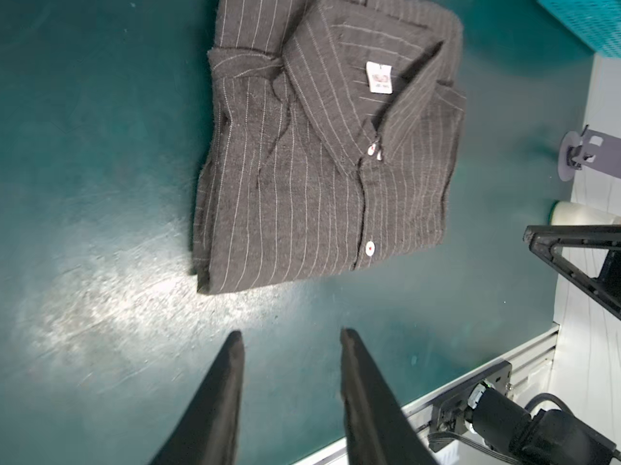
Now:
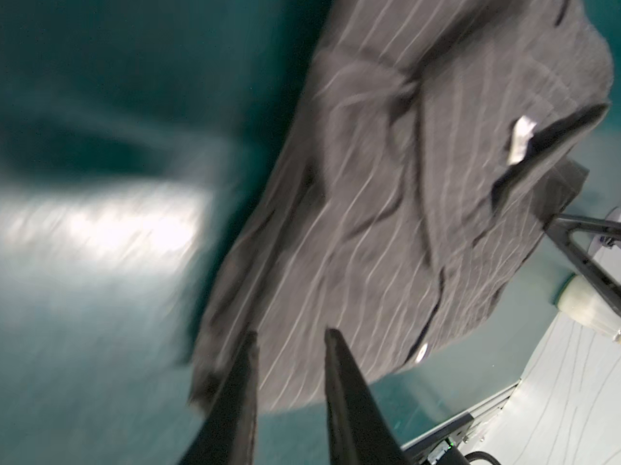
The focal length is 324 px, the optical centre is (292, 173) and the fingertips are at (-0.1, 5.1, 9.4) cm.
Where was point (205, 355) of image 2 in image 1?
[199, 253]
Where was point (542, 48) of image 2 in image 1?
[356, 18]
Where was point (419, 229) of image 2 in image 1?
[322, 148]
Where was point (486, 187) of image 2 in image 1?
[362, 112]
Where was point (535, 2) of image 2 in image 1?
out of view
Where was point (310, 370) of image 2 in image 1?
[264, 247]
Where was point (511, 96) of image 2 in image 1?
[338, 48]
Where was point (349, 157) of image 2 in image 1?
[248, 104]
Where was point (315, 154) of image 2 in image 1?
[224, 104]
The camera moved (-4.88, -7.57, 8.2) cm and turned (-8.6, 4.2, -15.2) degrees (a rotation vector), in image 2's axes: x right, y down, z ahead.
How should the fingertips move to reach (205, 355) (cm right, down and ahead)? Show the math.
In image 1: (199, 253)
Lens distortion: small
Corrected for the turn = (199, 253) rotated by (8.6, -4.2, 15.2) degrees = (163, 175)
Parallax in y = 175 - 355 = -180 px
Pixels from centre = 175 - 173 = 2 px
Depth = (focal length * move down - pixels from centre * move ahead) / parallax = (324 * (-7.57) - 2 * 8.2) / (-180) = (-2452.68 - 16.4) / (-180) = -2469.08 / (-180) = 13.7 cm
Right of the camera ~ -3.7 cm
Down from the camera ~ 7.2 cm
From the fingertips = (right, down, depth) - fingertips = (-3.7, 7.2, 13.7) - (-0.1, 5.1, 9.4) = (-3.6, 2.1, 4.3) cm
Between the fingers? no
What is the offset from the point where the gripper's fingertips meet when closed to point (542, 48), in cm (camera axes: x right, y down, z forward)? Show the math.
In image 1: (356, 18)
Lens distortion: small
Corrected for the turn = (356, 18) rotated by (8.6, -4.2, 15.2) degrees = (384, -21)
Parallax in x = 384 - 542 = -158 px
Pixels from centre = 384 - 292 = 92 px
Depth = (focal length * move right - pixels from centre * move ahead) / parallax = (324 * (-4.88) - 92 * 8.2) / (-158) = (-1581.12 - 754.4) / (-158) = -2335.52 / (-158) = 14.8 cm
Right of the camera ~ 11.5 cm
Down from the camera ~ -5.3 cm
From the fingertips = (right, down, depth) - fingertips = (11.5, -5.3, 14.8) - (-0.1, 5.1, 9.4) = (11.6, -10.4, 5.4) cm
Between the fingers? no
